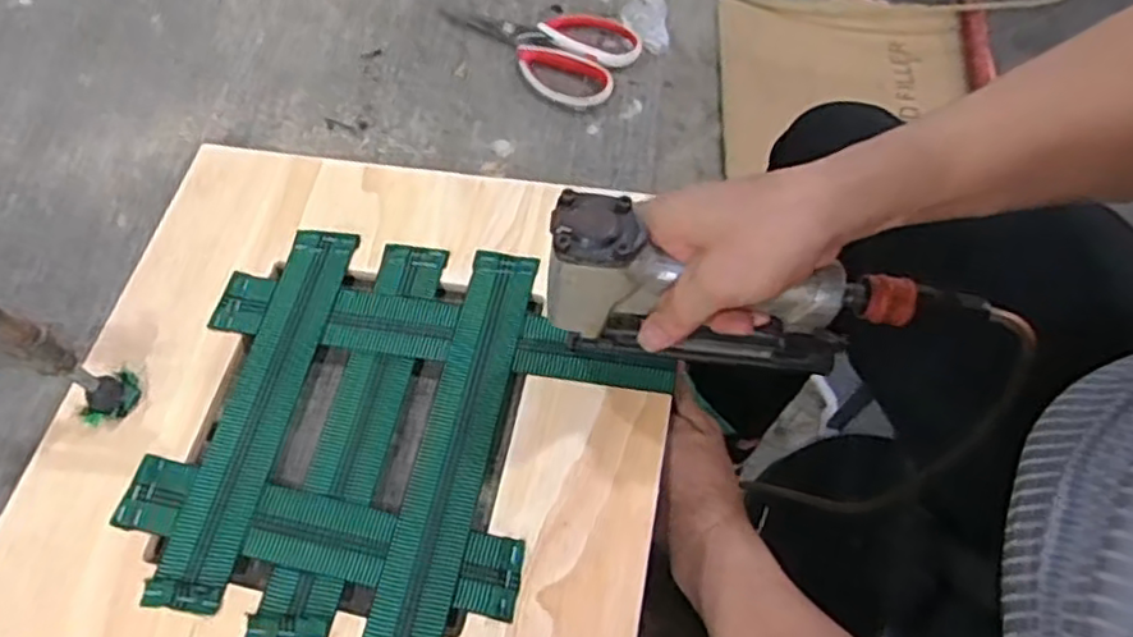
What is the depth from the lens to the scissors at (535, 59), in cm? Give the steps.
Edge pixels: (449, 21), (629, 26)
Real size parallel to the image plane ≈ 16.0 cm
Size in pixels = √((629 - 449)² + (26 - 21)²) = 180 px
Focal length ≈ 810 px
Distance from the camera = focal length × real size / size in pixels = 810 × 16.0 / 180 = 72.0 cm
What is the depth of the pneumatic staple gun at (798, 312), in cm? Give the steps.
Edge pixels: (554, 207), (914, 314)
Real size parallel to the image plane ≈ 22.7 cm
Size in pixels = √((914 - 554)² + (314 - 207)²) = 376 px
Distance from the camera = focal length × real size / size in pixels = 810 × 22.7 / 376 = 48.9 cm
